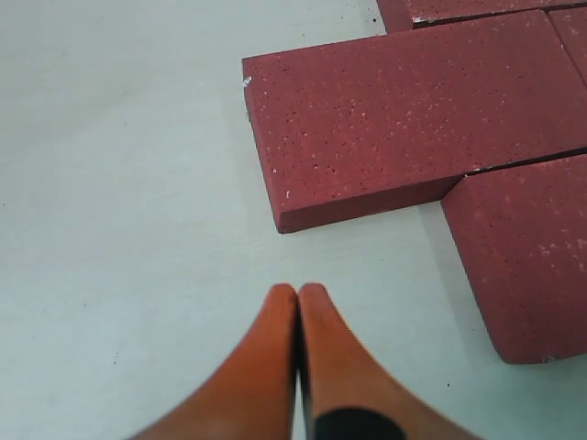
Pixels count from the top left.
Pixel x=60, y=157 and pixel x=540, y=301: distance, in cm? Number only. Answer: 33.8
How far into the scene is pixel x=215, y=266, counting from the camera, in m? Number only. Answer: 0.313
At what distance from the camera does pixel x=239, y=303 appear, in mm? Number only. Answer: 305
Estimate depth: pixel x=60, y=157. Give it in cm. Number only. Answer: 33.7
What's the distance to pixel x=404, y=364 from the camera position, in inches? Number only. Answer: 11.7
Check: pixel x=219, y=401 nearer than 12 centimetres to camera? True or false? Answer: true
